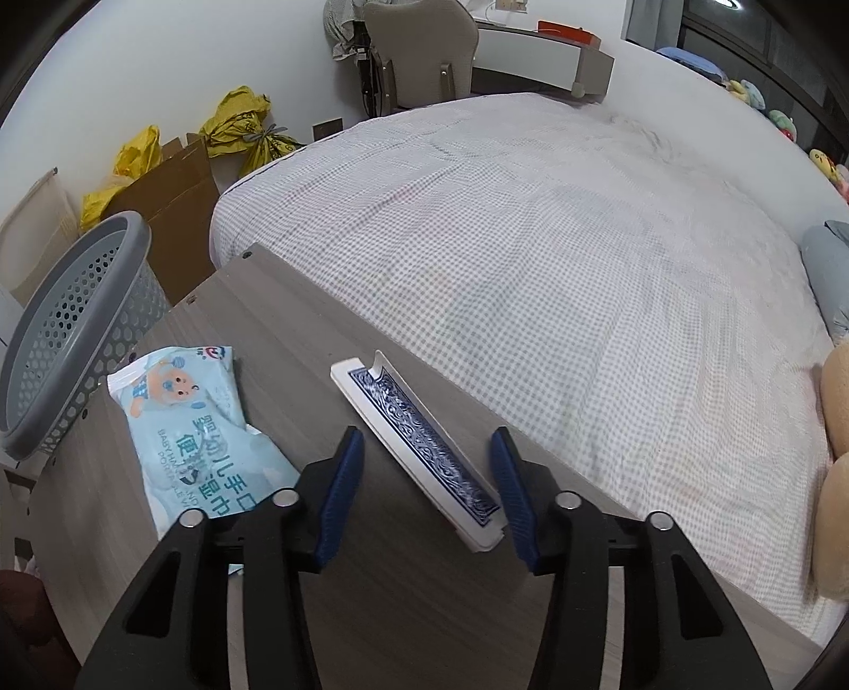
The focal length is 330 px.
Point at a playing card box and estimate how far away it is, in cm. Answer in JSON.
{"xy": [418, 446], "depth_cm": 12.1}
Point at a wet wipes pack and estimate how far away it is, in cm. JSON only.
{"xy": [196, 441], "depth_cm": 9.0}
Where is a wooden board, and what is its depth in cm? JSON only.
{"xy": [371, 584], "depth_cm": 9.7}
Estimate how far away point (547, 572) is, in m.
0.062
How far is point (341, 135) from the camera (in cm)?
52.1
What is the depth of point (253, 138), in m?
0.865
